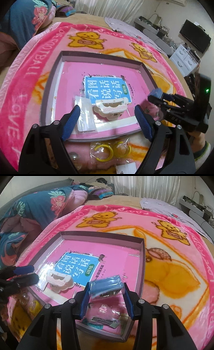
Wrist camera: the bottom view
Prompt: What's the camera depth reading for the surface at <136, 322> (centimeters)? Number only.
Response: 11.8

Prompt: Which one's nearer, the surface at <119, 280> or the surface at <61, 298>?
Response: surface at <119, 280>

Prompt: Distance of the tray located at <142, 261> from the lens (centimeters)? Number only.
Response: 16.8

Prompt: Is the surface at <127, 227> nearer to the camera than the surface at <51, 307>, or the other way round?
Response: surface at <51, 307>

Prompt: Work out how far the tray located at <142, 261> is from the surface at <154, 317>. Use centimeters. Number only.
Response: 12.4

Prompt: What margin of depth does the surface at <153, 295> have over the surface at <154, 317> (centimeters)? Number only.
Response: 8.6

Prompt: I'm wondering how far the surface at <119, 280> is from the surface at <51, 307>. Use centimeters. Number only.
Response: 8.4

